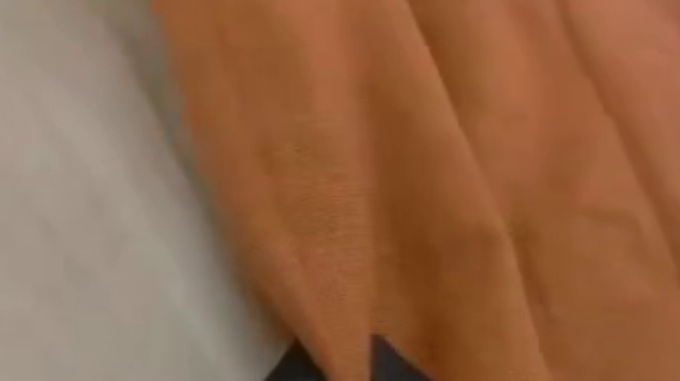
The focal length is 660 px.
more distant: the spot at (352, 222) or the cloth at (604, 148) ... cloth at (604, 148)
